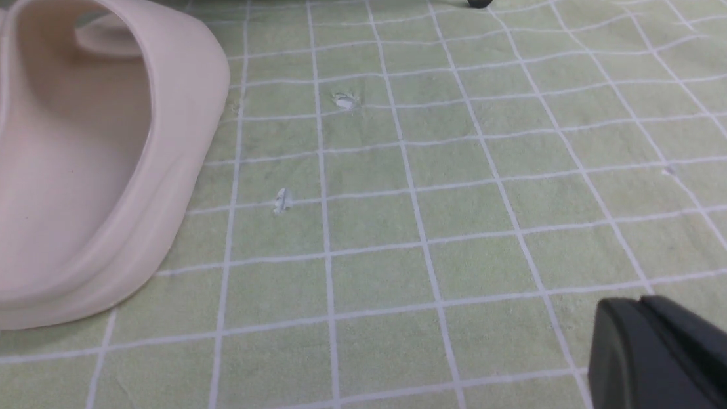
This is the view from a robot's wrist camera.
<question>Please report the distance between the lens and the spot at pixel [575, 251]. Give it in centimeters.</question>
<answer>28.5 centimetres</answer>
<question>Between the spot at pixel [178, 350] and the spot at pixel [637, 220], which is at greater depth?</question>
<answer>the spot at pixel [637, 220]</answer>
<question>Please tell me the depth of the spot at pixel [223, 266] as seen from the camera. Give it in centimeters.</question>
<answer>29.0 centimetres</answer>
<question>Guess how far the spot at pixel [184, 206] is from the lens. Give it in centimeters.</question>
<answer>31.0 centimetres</answer>
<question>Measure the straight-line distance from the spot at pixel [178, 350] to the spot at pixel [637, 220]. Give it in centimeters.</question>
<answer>22.7 centimetres</answer>
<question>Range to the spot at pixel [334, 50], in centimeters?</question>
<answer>43.3 centimetres</answer>
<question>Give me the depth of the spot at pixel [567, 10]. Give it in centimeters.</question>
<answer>45.9 centimetres</answer>
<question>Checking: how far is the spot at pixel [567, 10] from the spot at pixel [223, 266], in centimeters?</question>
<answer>33.5 centimetres</answer>
